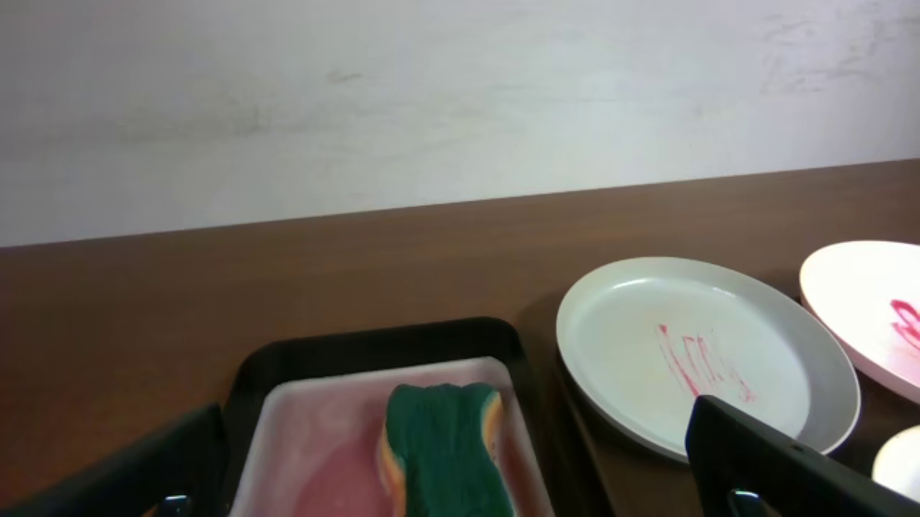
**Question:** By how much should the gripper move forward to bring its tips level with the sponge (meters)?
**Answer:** 0.125 m in the pointing direction.

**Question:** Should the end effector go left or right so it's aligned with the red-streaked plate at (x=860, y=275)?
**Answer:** Right, judging by the image.

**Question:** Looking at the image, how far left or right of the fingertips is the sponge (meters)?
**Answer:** 0.011 m to the left, more or less.

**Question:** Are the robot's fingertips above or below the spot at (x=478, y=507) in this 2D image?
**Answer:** In the 2D image, the robot's fingertips are above the spot at (x=478, y=507).

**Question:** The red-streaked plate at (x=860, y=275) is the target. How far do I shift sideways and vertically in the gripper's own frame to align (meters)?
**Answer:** Go 0.337 m to the right and 0.111 m down.

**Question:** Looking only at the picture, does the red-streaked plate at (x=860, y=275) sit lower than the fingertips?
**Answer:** No.

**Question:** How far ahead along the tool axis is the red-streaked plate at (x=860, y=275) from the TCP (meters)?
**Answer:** 0.275 m forward.

